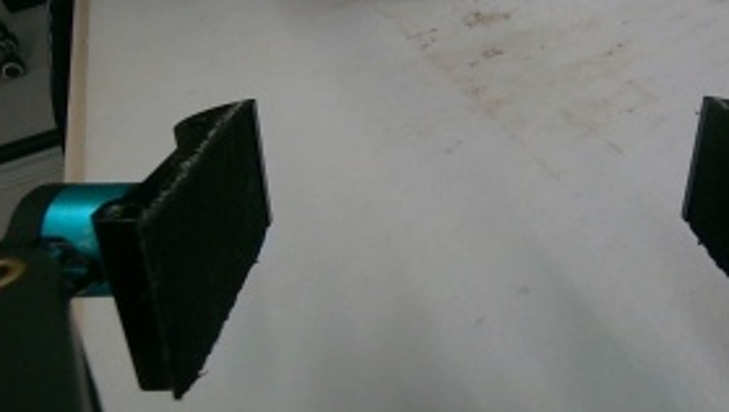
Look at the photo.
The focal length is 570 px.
Prompt: Camera distance of point x=673, y=50 (mm)?
Response: 198

Prompt: Compute the norm of the vector from point x=436, y=22 to point x=459, y=340. [mm]
Response: 164

Prompt: Farther one, point x=74, y=69 or point x=128, y=395?
Response: point x=74, y=69

Prompt: What's the depth to point x=571, y=22 (mm)?
Response: 228

Prompt: Is point x=436, y=22 less than 200 mm from the camera? Write 1 for yes and 0 for no.
Response: 0

Prompt: So how far away from us is point x=287, y=335 in this picture (mm)?
Response: 152

